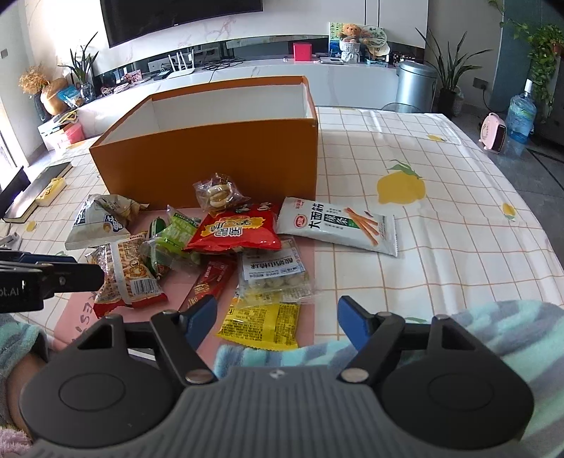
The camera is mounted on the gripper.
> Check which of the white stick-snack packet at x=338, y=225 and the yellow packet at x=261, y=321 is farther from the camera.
the white stick-snack packet
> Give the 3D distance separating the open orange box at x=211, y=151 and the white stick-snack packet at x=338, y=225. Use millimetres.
about 163 mm
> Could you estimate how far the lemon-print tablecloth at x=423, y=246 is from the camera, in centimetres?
about 26.8 cm
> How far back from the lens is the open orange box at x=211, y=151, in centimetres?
about 27.6 cm
